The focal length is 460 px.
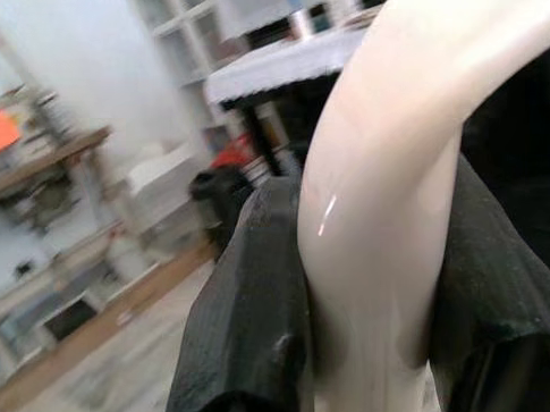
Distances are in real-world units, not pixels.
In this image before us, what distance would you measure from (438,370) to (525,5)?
5.7cm

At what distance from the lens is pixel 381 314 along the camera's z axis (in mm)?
67

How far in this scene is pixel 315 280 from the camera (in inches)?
2.56

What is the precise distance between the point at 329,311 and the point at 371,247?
0.01 meters

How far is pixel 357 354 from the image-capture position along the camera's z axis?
70 mm

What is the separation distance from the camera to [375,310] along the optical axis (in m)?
0.07

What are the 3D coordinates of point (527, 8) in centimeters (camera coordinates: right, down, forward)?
(3.9, -3.0, 6.6)

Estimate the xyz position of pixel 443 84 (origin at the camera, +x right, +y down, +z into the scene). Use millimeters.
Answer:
(28, -20, 72)

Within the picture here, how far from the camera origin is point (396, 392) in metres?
0.08

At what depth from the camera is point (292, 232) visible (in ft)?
0.23

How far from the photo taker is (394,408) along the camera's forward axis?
3.08 inches

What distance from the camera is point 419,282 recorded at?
0.208ft

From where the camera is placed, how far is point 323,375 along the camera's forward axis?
0.230ft

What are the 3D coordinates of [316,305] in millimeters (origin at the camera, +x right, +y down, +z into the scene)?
(6, 15, 67)
